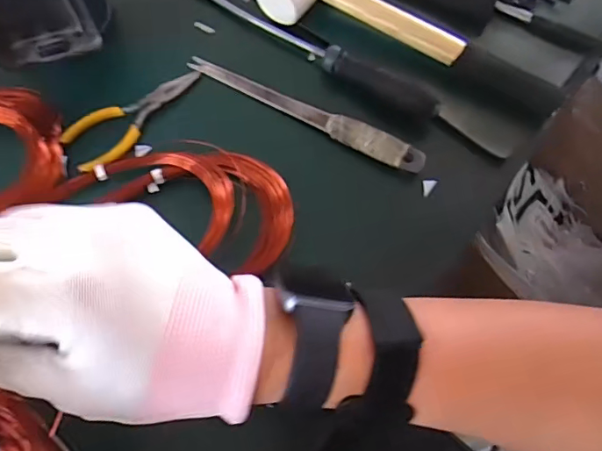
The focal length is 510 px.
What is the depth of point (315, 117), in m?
0.404
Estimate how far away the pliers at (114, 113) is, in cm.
41.3
